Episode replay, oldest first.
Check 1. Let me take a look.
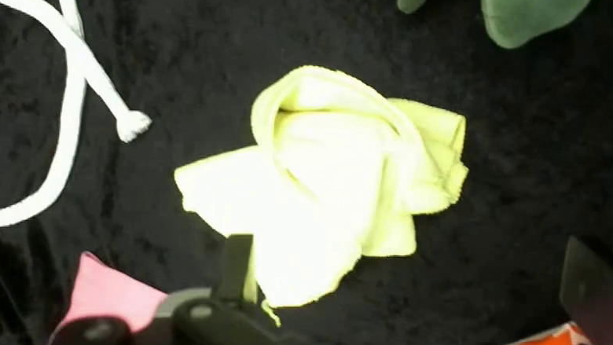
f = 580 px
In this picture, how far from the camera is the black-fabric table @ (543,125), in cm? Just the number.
35.5
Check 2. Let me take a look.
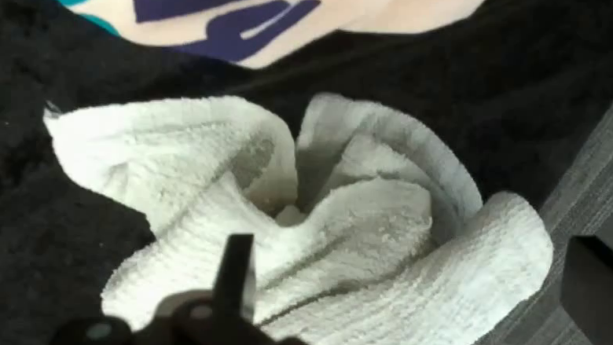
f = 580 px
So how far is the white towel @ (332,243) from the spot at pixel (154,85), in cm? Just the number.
9.4
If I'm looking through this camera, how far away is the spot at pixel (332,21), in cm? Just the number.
17.6
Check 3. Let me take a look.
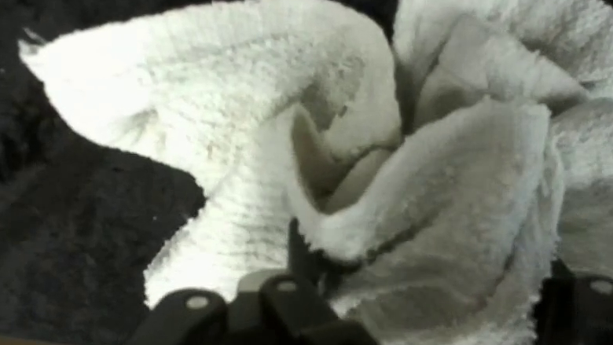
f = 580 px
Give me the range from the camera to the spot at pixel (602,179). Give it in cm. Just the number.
14.8
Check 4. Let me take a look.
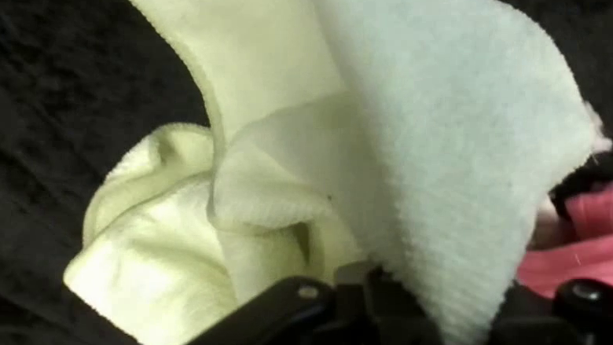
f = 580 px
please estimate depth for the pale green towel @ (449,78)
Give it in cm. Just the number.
12.8
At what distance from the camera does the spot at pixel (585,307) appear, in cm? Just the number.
11.7
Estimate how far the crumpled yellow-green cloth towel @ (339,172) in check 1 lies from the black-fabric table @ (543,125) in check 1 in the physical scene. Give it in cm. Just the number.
13.2
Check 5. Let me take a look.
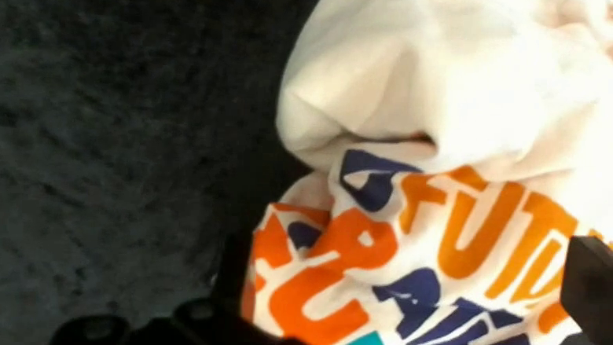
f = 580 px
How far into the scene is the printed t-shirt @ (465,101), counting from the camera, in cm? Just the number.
18.3
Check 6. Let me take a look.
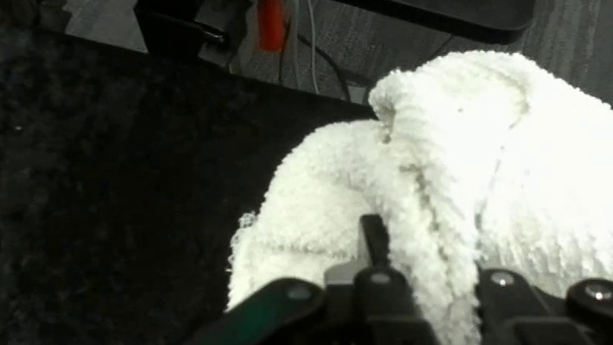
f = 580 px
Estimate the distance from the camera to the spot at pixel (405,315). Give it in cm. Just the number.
10.7
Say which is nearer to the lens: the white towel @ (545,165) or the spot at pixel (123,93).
white towel @ (545,165)
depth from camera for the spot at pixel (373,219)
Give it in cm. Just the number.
16.1
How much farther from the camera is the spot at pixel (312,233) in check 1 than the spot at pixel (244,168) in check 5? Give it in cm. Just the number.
9.6
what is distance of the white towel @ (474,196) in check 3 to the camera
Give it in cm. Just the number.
13.3
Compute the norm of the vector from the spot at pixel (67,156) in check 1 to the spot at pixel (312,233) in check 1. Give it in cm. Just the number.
20.3
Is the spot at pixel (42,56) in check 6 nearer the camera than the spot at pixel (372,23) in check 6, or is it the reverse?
spot at pixel (42,56) in check 6
